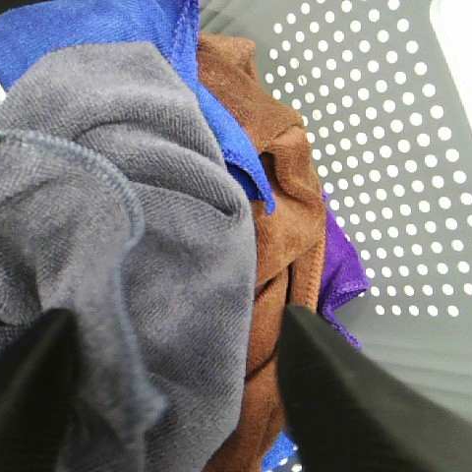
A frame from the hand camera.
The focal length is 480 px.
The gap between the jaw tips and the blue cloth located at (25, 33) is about 127 millimeters.
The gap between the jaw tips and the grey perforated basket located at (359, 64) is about 180 millimeters.
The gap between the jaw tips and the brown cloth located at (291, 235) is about 109 millimeters.
